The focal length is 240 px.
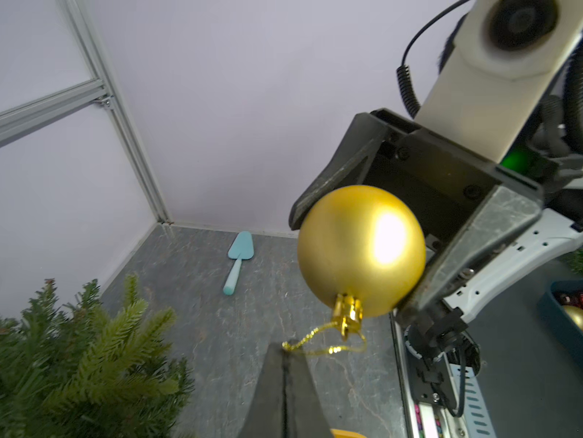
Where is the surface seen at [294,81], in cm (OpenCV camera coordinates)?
(0.6, -28.2, 53.5)

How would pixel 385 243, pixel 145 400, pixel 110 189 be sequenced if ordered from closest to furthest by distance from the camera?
pixel 385 243 → pixel 145 400 → pixel 110 189

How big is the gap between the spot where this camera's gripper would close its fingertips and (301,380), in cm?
2.5

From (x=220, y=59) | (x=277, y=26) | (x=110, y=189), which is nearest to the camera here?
(x=277, y=26)

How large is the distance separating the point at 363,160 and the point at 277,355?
102mm

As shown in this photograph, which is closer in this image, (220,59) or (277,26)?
(277,26)

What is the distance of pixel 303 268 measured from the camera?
0.357 ft

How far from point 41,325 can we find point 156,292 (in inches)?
16.17

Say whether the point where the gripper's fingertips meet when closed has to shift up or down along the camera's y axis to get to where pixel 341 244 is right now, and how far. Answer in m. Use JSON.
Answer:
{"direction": "up", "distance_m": 0.040}

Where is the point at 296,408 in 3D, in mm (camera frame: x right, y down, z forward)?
(1, 45, 64)

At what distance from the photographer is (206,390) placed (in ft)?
1.495

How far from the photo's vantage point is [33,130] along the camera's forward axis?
46.6 centimetres

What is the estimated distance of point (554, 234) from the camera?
0.355 metres

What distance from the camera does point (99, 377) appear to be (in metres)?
0.216

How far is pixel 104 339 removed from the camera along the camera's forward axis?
226 millimetres

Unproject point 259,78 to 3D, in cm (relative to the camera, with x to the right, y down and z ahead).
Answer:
(-7.1, -29.4, 54.4)

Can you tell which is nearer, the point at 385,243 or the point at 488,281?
the point at 385,243

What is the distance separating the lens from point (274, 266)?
66.6cm

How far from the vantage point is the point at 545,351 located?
1.669 feet

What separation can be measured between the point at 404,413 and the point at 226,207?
0.626 meters

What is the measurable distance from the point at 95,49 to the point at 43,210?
36.3 cm

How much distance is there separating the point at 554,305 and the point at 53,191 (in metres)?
1.086

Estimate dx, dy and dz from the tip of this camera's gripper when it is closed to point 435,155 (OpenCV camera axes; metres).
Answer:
(0.078, -0.080, 0.033)

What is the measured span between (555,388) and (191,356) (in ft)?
2.222

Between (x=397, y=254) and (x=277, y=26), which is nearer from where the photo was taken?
(x=397, y=254)

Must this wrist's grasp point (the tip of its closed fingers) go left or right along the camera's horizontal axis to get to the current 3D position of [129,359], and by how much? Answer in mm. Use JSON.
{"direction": "left", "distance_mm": 145}

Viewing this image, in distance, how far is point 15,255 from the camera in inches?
18.09
